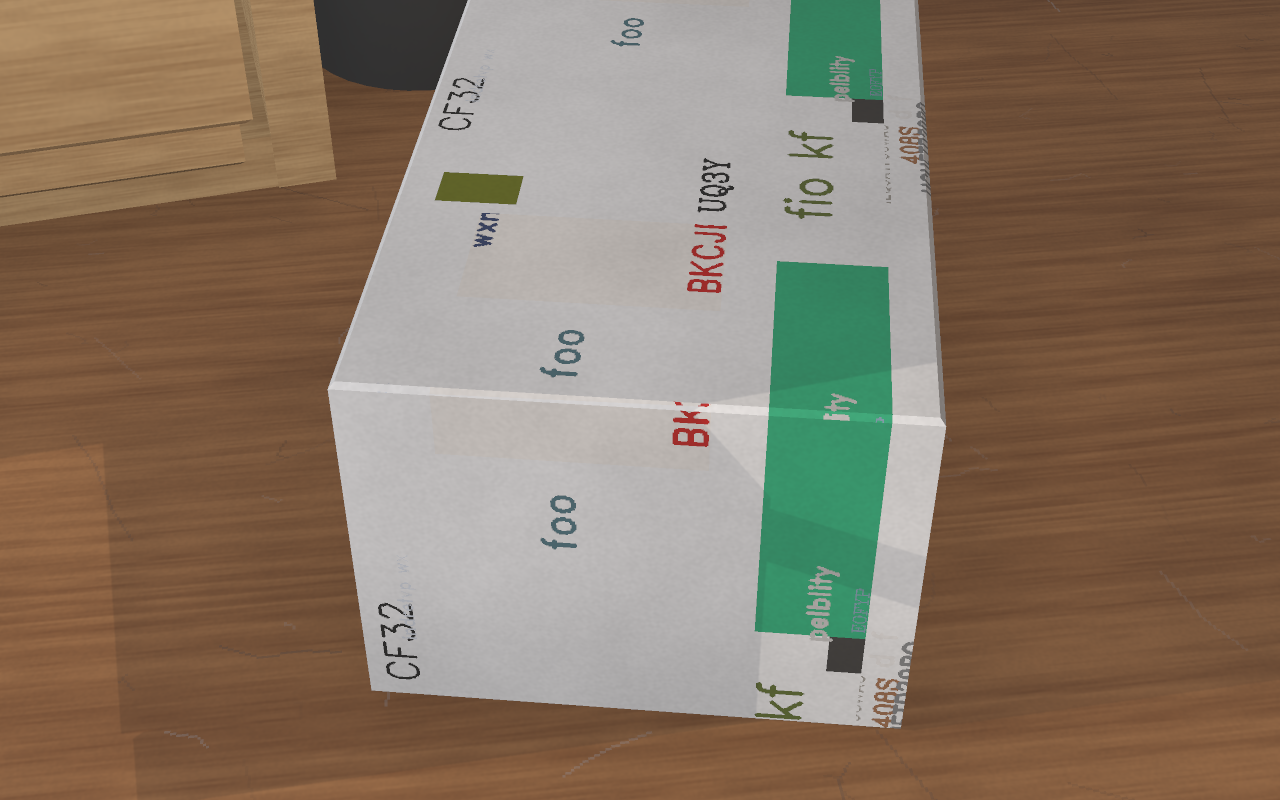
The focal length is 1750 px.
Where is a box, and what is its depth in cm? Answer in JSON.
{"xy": [653, 365], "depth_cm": 23.5}
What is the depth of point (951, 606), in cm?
28.7
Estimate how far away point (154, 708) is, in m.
0.270
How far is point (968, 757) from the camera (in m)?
0.263
